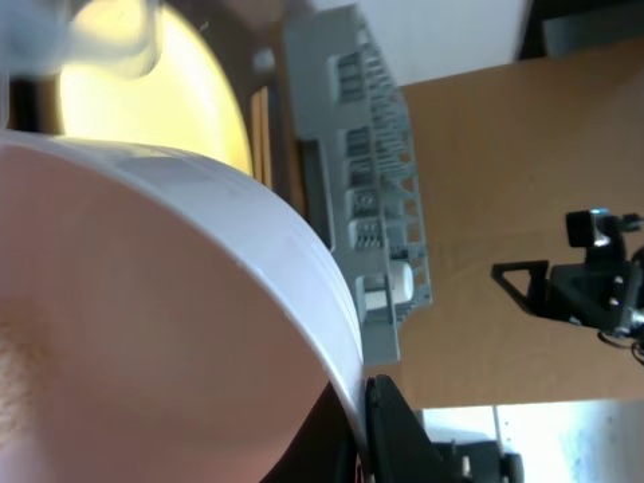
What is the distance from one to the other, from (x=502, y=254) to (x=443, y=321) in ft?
0.713

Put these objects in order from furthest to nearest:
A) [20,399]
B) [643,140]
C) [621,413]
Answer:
[621,413] → [643,140] → [20,399]

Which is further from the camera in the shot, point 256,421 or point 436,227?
point 436,227

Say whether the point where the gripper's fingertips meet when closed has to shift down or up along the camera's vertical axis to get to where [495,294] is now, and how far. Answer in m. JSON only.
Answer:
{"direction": "down", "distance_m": 0.094}

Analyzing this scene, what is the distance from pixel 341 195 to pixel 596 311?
1.015 feet

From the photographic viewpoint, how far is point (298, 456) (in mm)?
60

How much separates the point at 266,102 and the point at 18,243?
1.258 ft

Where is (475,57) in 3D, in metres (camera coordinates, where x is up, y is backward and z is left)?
(0.423, -0.969, -0.352)

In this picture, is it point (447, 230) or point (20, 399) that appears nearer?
point (20, 399)

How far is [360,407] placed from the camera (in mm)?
72

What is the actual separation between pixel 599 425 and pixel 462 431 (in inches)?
37.56

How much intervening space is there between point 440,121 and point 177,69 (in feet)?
2.775

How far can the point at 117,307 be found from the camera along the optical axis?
5.33 inches

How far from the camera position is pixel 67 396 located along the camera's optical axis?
13.2cm

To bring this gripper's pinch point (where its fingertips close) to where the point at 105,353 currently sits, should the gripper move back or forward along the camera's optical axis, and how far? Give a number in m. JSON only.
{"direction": "forward", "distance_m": 0.042}

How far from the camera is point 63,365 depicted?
133 mm

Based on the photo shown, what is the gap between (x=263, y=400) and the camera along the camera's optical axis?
0.130 meters

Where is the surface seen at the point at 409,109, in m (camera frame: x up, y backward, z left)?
(0.331, -1.079, -0.221)

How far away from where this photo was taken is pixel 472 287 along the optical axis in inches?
40.71

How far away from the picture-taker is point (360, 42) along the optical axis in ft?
1.792

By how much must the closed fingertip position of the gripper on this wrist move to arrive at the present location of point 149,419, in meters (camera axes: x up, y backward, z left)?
(-0.020, -0.042, 0.059)

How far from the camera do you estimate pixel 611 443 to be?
9.456 ft

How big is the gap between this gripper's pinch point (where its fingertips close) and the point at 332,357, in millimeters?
25

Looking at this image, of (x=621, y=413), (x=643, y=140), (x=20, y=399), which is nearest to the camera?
(x=20, y=399)

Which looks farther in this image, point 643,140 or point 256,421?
point 643,140

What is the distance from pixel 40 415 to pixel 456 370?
104.3 cm

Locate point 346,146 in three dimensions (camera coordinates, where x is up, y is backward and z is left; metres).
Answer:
(0.120, -0.552, -0.032)
